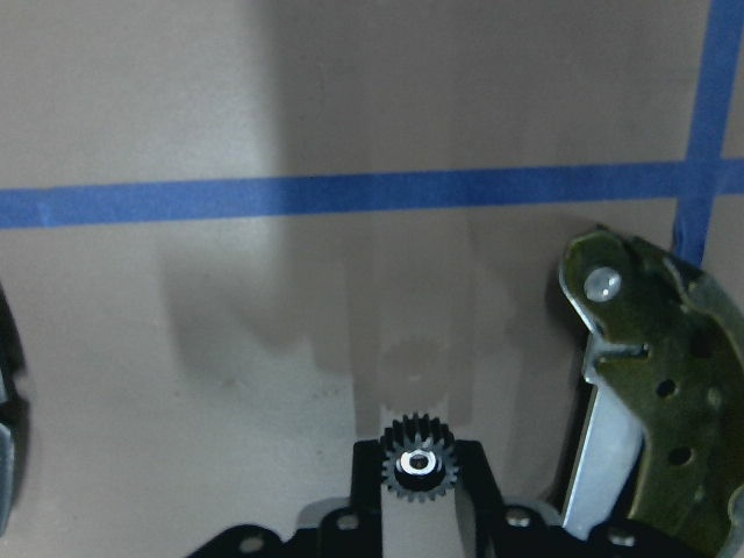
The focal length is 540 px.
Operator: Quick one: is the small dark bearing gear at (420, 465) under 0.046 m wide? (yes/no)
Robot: Yes
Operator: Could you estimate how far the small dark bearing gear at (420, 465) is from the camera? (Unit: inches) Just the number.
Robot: 5.7
